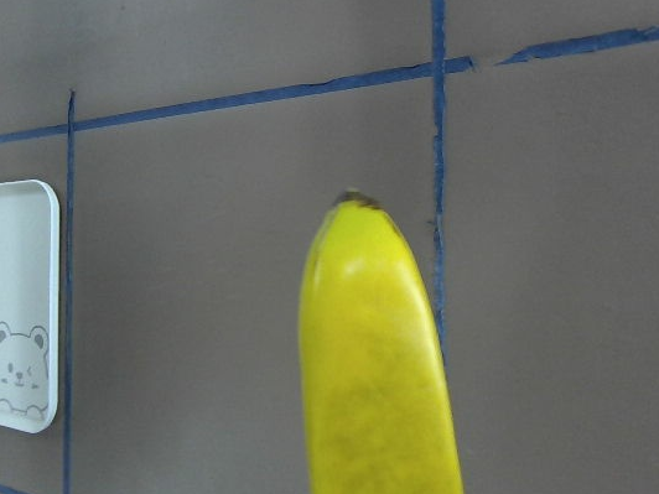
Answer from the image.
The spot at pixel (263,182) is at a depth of 48 cm.
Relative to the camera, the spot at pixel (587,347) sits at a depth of 36 cm.
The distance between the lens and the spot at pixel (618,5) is 35 cm.
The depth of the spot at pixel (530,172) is 37 cm.
